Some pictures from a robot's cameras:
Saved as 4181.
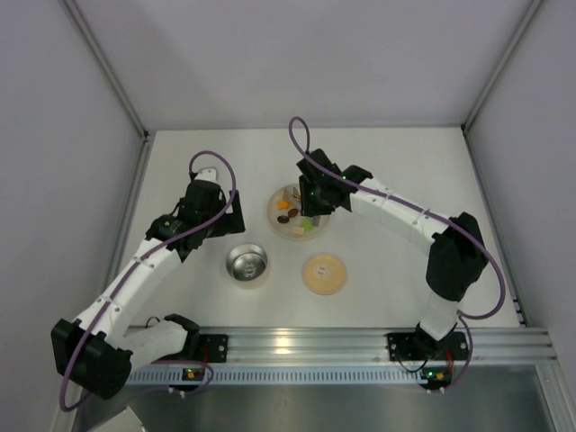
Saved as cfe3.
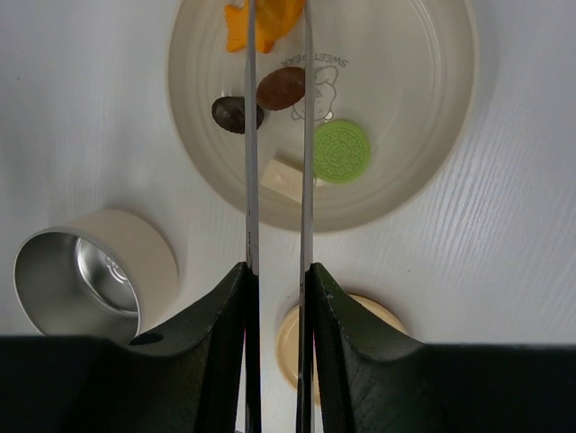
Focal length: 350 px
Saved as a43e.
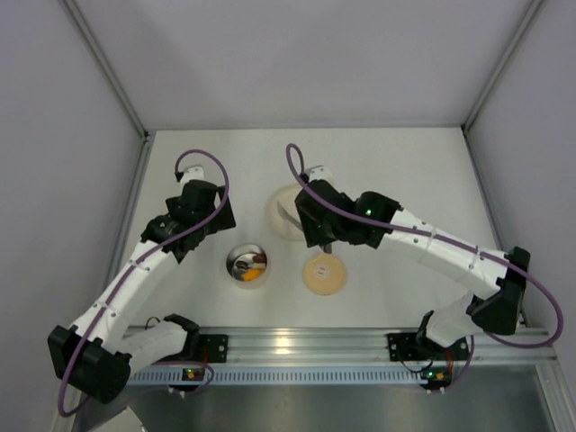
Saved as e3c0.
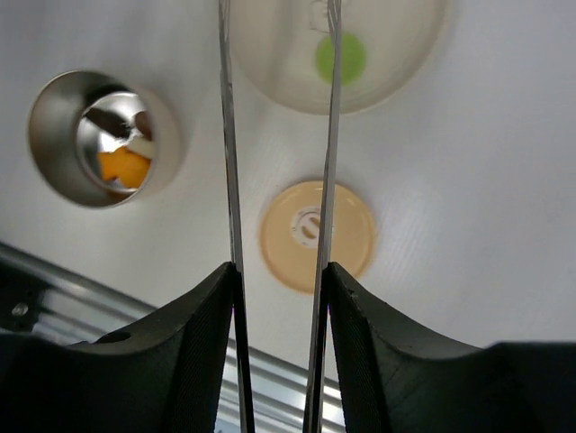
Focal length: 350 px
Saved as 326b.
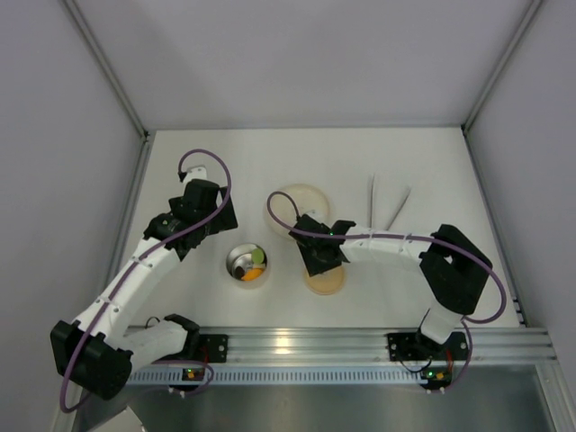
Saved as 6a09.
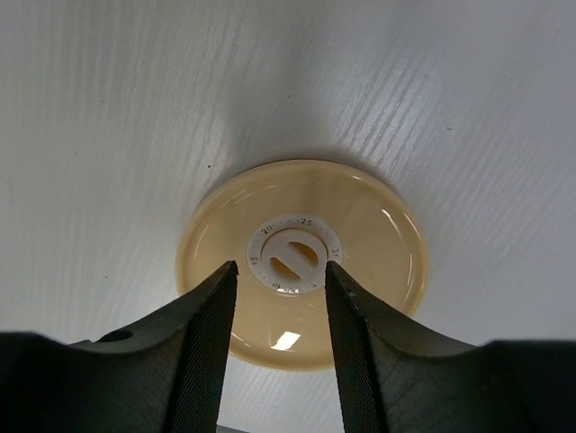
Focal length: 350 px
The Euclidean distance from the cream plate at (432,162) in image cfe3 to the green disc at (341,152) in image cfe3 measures 59 mm.
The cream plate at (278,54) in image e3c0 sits 325 mm from the camera.
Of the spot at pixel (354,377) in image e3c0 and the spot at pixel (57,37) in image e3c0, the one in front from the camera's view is the spot at pixel (354,377) in image e3c0.
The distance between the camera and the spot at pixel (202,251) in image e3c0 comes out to 370 mm.
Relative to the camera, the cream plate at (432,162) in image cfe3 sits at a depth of 226 mm.
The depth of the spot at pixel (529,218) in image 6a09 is 161 mm.
